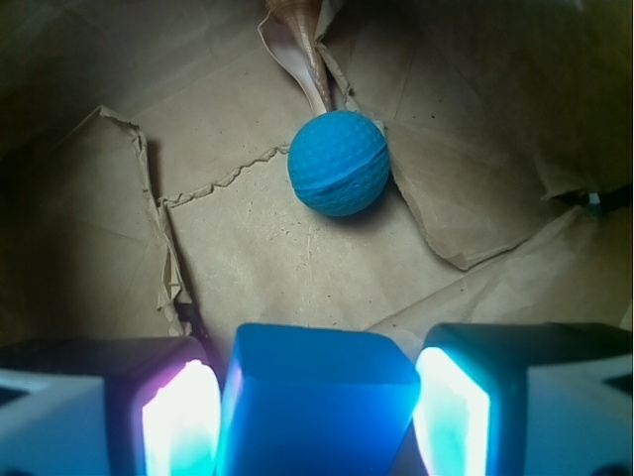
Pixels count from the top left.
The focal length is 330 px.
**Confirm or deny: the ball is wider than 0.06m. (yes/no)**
No.

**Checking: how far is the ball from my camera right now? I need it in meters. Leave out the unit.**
0.115

